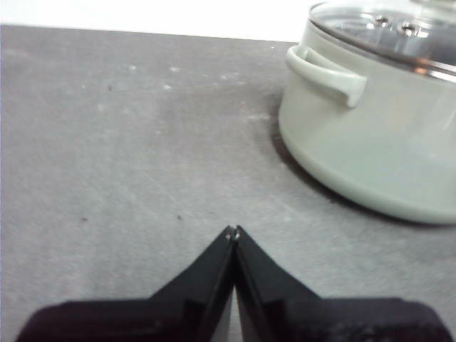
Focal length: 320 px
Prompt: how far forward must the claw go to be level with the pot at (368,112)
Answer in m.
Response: About 0.131m.

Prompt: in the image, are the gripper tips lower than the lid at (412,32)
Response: Yes.

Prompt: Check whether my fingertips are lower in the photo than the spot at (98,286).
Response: No.

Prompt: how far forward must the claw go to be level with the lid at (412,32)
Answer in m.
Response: About 0.308m.

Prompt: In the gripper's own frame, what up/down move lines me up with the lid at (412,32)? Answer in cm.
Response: 9.2cm up.

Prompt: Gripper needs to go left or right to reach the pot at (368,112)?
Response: Right.

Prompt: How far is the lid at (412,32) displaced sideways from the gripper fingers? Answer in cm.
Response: 21.4cm to the right.

